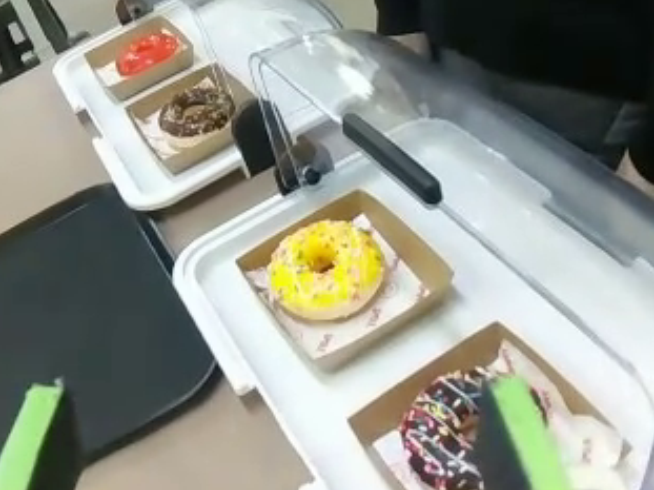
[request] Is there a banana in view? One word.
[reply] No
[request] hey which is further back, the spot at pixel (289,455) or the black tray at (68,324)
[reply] It would be the black tray at (68,324).
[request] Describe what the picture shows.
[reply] Donuts in open cardboard boxes sit on white trays with clear covers, next to a black tray on a table, with green-tipped gripper fingers at the bottom edge.
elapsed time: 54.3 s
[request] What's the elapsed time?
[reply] 54.3 s
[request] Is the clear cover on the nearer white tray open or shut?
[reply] open
